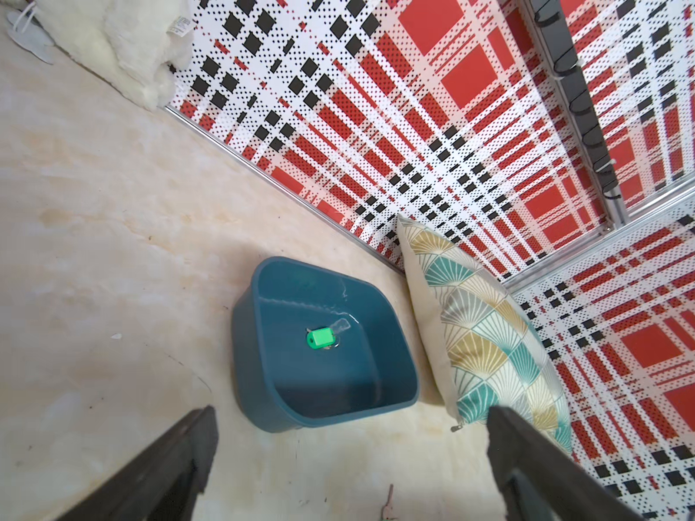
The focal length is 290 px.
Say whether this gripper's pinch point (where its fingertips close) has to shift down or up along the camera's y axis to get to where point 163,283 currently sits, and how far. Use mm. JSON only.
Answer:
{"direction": "up", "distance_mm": 28}

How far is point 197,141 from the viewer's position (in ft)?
1.427

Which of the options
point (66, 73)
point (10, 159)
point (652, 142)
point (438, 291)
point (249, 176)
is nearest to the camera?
point (10, 159)

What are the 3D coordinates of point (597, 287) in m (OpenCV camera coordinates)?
(0.632, 0.064, 0.735)

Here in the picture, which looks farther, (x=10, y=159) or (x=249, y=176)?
(x=249, y=176)

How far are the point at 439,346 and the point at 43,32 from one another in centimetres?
64.6

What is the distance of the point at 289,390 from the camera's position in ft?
1.049

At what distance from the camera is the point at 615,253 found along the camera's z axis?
736 millimetres

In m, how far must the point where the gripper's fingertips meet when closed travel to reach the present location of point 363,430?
0.312

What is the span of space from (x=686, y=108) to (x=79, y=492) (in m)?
0.974

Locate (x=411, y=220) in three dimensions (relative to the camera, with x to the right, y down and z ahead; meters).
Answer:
(0.148, -0.086, 0.677)

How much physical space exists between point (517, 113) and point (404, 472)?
585 millimetres

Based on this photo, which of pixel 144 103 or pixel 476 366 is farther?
pixel 476 366

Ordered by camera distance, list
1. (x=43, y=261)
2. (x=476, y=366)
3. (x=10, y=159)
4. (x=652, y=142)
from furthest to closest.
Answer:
(x=652, y=142)
(x=476, y=366)
(x=10, y=159)
(x=43, y=261)

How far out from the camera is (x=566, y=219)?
731 mm

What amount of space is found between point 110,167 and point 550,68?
24.05 inches

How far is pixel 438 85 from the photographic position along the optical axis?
0.493m

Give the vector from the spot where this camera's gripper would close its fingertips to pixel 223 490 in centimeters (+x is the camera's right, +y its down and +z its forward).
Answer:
(-9.8, 12.0, 13.6)

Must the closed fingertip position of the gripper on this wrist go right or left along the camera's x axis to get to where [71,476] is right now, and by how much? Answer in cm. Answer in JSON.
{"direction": "left", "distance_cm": 16.9}

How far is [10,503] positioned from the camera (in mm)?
160

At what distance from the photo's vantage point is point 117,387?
218 mm

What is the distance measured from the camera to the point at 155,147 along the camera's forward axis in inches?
14.50

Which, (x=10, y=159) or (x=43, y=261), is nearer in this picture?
(x=43, y=261)

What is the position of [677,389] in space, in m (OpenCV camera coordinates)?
(0.654, 0.240, 0.576)

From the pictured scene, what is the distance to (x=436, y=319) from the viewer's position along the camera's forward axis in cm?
53.6

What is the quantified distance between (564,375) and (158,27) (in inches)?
38.37

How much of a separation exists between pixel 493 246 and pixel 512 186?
0.183 meters
